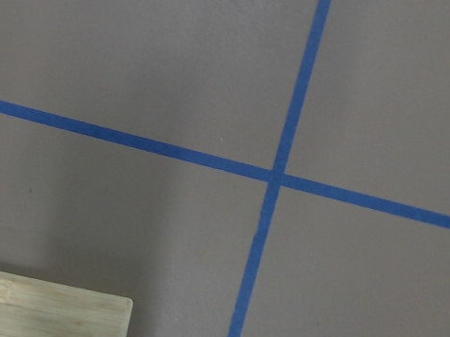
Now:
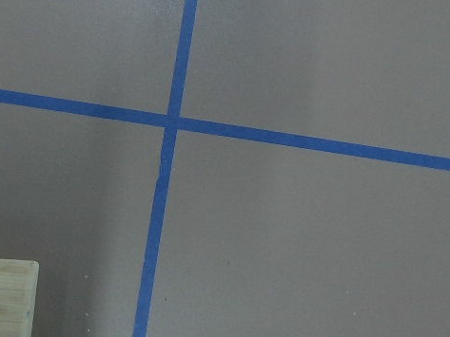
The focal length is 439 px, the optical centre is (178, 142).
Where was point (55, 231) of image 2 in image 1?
[150, 271]
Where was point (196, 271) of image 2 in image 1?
[284, 328]
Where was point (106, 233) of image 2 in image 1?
[198, 278]
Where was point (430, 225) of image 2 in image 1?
out of view
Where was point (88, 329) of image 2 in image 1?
out of view
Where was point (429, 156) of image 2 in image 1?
out of view
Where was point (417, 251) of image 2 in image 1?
out of view
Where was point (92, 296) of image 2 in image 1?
out of view
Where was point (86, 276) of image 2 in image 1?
[175, 319]
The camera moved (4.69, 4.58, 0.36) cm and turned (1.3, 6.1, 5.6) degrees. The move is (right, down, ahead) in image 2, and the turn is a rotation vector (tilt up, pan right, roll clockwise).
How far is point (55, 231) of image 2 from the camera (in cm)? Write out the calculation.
Match in image 1: (150, 271)
Lens distortion: small
Without the rotation = (150, 271) rotated by (-1.3, -6.1, -5.6) degrees = (116, 288)
Shift in x = 116 - 55 = 61 px
Pixels from centre = 116 - 178 = -62 px
Depth = (focal length * move right - pixels from centre * move ahead) / shift = (439 * 4.69 - (-62) * 0.36) / 61 = (2058.91 - (-22.32)) / 61 = 2081.23 / 61 = 34.1 cm
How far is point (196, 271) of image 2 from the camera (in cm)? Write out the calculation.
Match in image 1: (284, 328)
Lens distortion: small
Without the rotation = (284, 328) rotated by (-1.3, -6.1, -5.6) degrees = (254, 327)
Shift in x = 254 - 196 = 58 px
Pixels from centre = 254 - 178 = 76 px
Depth = (focal length * move right - pixels from centre * move ahead) / shift = (439 * 4.69 - 76 * 0.36) / 58 = (2058.91 - 27.36) / 58 = 2031.55 / 58 = 35.0 cm
